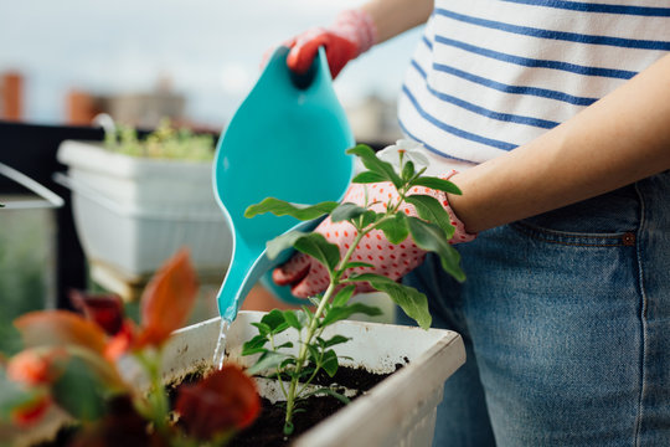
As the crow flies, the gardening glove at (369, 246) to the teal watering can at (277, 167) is 0.176 m.
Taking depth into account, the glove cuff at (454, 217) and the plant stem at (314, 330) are 0.212 m apart.
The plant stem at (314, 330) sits 0.701 m from the camera.
